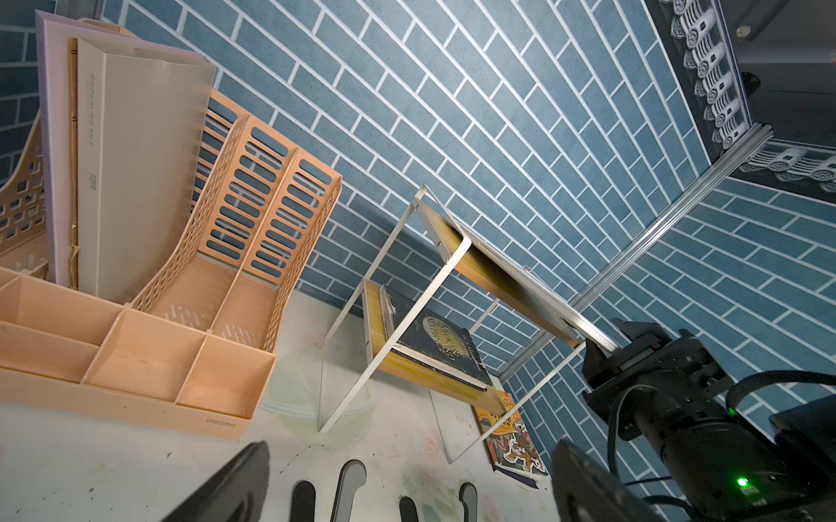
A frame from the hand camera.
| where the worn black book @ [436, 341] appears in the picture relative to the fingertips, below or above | above |
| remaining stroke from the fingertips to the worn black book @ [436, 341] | 32.4cm |
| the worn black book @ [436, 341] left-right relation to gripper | right |
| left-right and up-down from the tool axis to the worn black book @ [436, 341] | right: 4.3cm, then down: 22.8cm |
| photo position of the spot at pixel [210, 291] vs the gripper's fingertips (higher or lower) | higher |
